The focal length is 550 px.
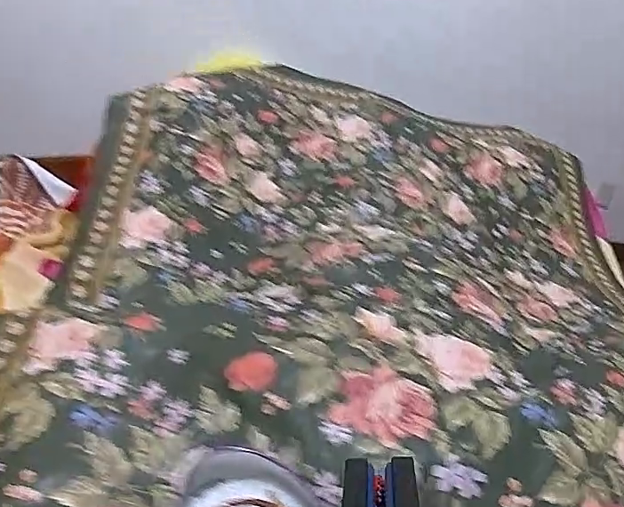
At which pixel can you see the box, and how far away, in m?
(237, 476), 0.238 m

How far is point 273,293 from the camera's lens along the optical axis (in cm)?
42.7

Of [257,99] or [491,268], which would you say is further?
[257,99]

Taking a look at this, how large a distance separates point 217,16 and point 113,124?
85.2 cm

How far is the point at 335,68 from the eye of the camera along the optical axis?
4.782 ft

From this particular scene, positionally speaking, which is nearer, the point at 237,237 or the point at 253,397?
the point at 253,397

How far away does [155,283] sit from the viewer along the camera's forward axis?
0.49 meters

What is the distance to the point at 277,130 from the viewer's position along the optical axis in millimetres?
734

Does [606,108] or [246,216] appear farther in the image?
[606,108]

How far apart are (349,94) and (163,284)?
1.583ft

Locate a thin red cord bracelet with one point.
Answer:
(379, 493)

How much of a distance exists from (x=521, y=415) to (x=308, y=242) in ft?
1.08

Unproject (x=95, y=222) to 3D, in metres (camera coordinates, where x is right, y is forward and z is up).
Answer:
(-0.229, 0.549, 0.038)

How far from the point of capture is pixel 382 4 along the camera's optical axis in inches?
53.69

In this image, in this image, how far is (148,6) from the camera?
1.32 meters

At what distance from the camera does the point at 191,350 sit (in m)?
0.32

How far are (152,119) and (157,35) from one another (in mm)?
865

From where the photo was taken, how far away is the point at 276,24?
1380mm

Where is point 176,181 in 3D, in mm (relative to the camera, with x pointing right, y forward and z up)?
(-151, 595, 83)
